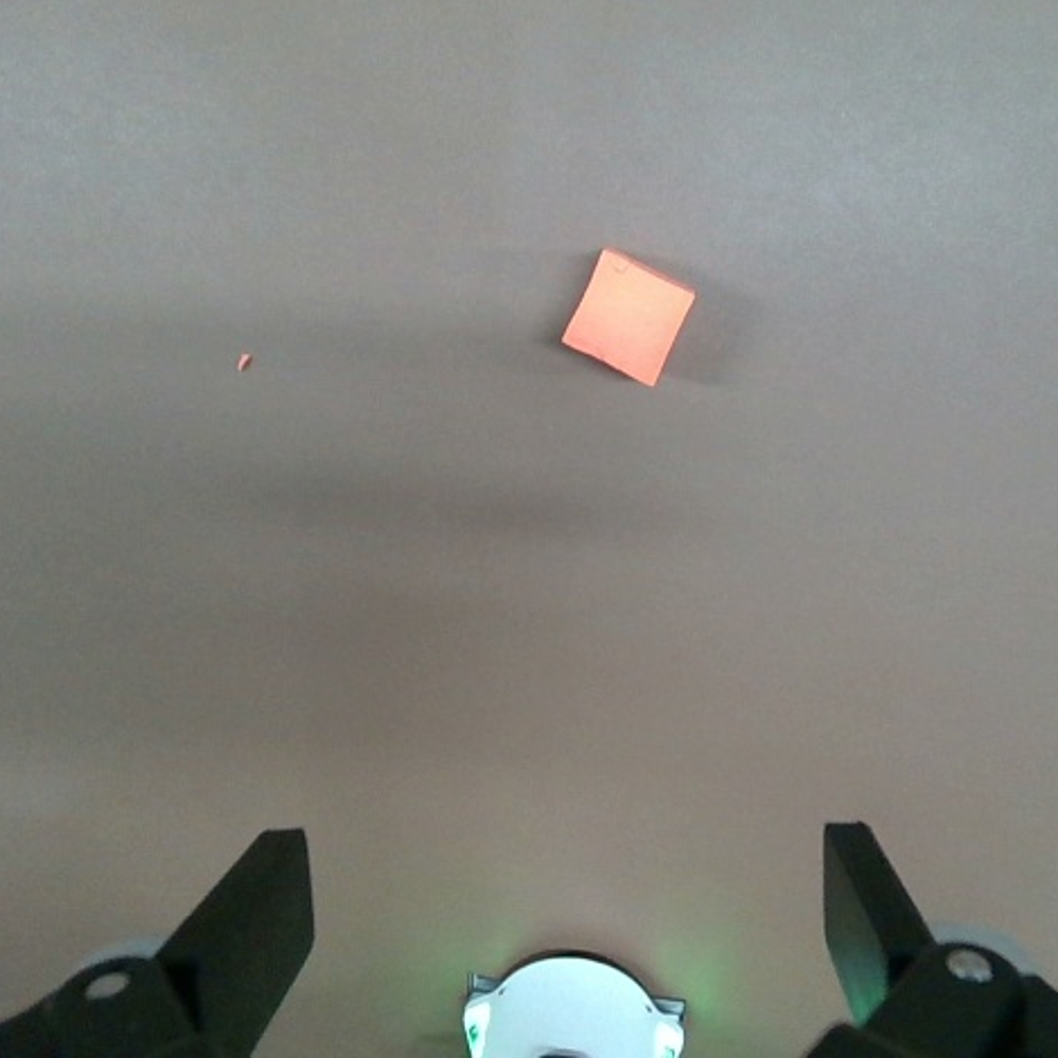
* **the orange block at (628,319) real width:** 0.061 m
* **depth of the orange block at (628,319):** 0.527 m
